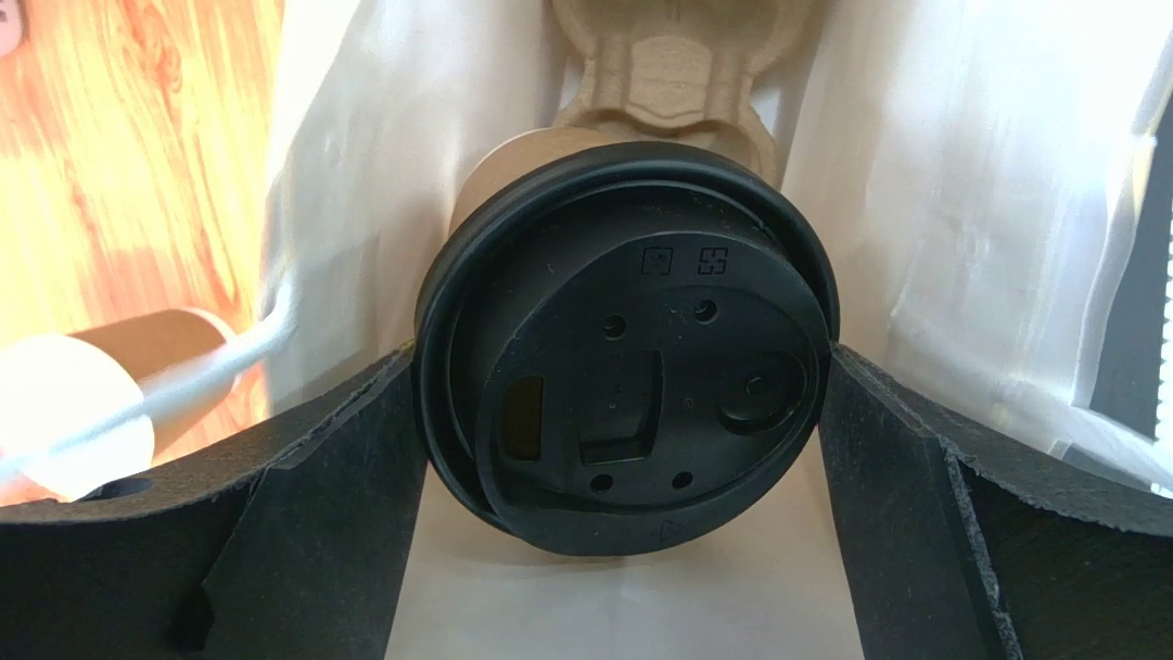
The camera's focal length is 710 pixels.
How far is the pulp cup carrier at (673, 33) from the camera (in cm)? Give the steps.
Actual span ~ 10.0 cm
Edges: (562, 33), (813, 33)
Span in pixels = 813 - 562 = 251 px
Depth = focal length * actual span / span in pixels = 710 * 10.0 / 251 = 28.3 cm
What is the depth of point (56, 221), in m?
0.427
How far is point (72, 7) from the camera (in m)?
0.390
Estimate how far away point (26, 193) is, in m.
0.425
